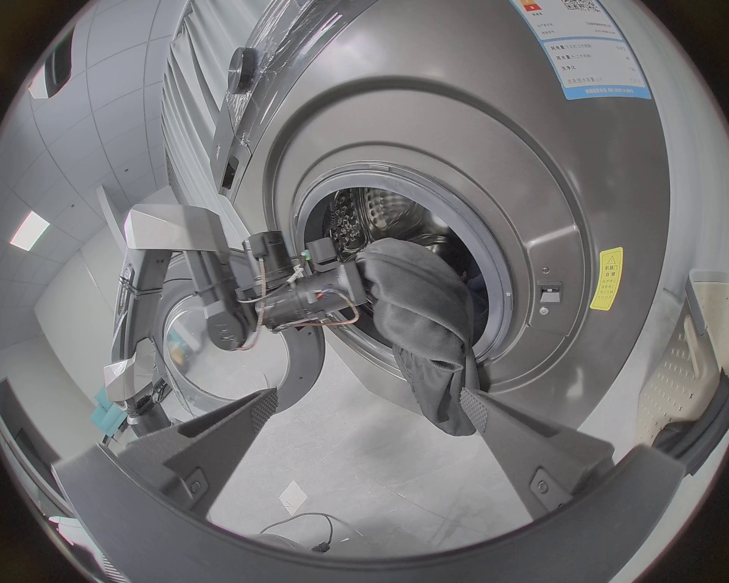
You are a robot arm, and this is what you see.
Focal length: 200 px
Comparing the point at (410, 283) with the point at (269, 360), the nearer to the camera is the point at (410, 283).
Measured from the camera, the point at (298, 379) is 44 cm away.
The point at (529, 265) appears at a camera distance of 13 cm.
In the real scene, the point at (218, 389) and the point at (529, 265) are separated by 62 cm, point to point.
